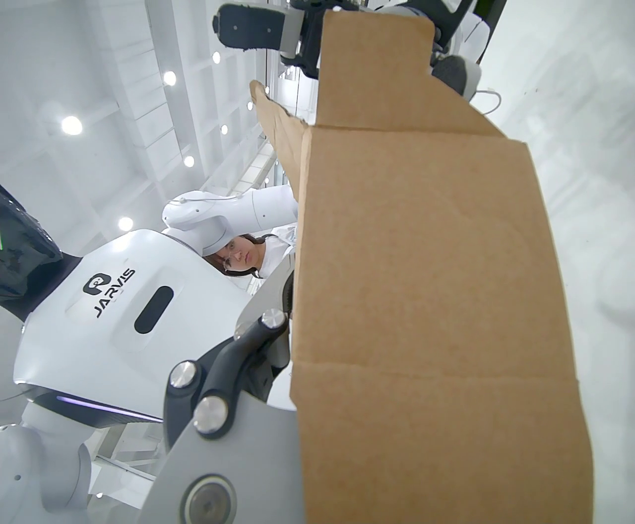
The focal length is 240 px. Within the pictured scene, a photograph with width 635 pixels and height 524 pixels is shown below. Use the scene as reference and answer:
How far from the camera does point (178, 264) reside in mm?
359

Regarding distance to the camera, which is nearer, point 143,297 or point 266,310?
point 266,310

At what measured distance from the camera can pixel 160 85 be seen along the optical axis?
151.51 inches

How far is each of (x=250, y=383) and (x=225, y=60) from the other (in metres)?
6.648

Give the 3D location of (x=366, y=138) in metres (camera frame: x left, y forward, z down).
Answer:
(-0.015, 0.069, -0.033)

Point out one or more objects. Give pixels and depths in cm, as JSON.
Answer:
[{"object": "carton", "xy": [421, 298], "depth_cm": 5.3}]

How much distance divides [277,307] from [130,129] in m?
5.157

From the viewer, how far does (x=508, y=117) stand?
318 millimetres

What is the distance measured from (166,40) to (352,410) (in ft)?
18.100

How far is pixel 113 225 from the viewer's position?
3.753m

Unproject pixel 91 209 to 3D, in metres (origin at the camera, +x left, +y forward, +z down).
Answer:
(3.388, 3.393, -0.653)

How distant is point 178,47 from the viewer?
363.3 cm

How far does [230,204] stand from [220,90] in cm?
596.0

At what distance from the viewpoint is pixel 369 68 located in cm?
7.1

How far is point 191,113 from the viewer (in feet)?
14.052

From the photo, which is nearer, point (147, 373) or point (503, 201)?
point (503, 201)

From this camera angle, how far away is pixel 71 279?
11.93 inches
